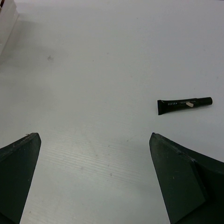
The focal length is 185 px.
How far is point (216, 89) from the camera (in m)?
0.354
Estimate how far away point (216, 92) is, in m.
0.352
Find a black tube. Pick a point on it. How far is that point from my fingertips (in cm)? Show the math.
Where the fingertips would meet: pixel (93, 137), depth ≈ 14.9 cm
Black tube: pixel (184, 105), depth ≈ 33.6 cm
Ahead = object depth - fingertip depth = 33.6 - 14.9 = 18.7 cm
Right of the fingertips ≈ 16.6 cm
Down from the fingertips ≈ -3.2 cm
Straight-line distance = sqrt(ahead^2 + right^2 + down^2) = sqrt(18.7^2 + 16.6^2 + (-3.2)^2) = 25.2 cm
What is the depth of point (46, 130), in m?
0.369
